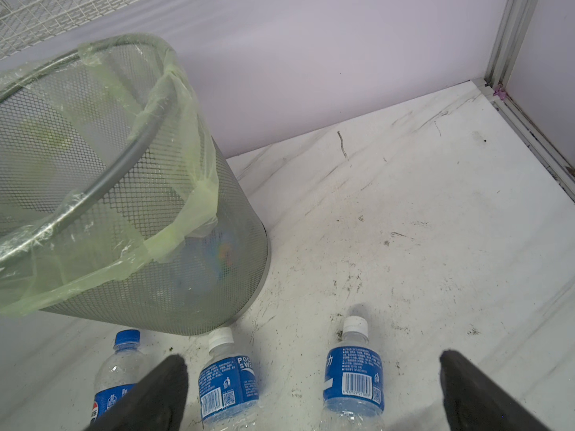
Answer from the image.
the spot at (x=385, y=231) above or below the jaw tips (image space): Above.
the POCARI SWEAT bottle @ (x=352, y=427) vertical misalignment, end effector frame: Down 215 millimetres.
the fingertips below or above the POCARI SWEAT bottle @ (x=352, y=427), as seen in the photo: Above.
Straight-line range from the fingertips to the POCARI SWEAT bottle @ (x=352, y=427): 236 millimetres.
